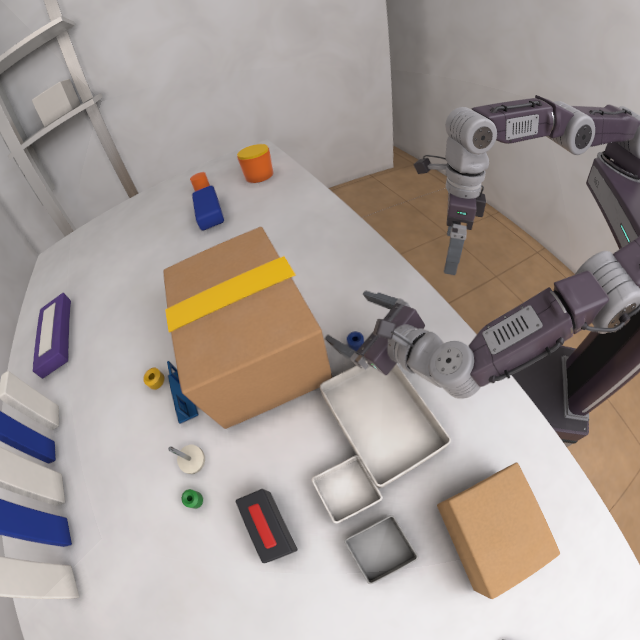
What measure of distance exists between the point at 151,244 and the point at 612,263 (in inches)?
49.05

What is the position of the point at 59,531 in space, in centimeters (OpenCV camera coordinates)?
(-57.0, 46.3, 43.3)

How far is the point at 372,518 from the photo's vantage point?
468 mm

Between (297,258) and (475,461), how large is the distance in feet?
2.145

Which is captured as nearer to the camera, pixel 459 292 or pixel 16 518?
pixel 16 518

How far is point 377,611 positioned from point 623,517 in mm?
1393

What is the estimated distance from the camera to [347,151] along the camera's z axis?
224.6 cm

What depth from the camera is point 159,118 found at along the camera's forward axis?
1.490 meters

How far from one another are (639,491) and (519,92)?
2235 mm

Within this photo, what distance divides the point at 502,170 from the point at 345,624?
7.943ft

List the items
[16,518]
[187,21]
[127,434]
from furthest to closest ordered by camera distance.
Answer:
[187,21] > [127,434] > [16,518]

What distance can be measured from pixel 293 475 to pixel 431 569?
11.68 inches

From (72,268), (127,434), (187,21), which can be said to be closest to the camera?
(127,434)

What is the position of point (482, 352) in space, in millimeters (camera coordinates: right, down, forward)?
(208, 42, 376)

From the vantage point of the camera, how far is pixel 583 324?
0.313 metres

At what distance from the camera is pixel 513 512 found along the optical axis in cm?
35.9

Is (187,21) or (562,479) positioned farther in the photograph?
(187,21)

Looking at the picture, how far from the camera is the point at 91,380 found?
0.710 metres

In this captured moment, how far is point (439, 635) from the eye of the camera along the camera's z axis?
0.319 meters

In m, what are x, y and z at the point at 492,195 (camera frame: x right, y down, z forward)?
(1.263, -0.912, 2.016)

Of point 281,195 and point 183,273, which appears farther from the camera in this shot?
point 281,195

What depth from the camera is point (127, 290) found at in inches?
35.41

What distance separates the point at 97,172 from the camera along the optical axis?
1.514m
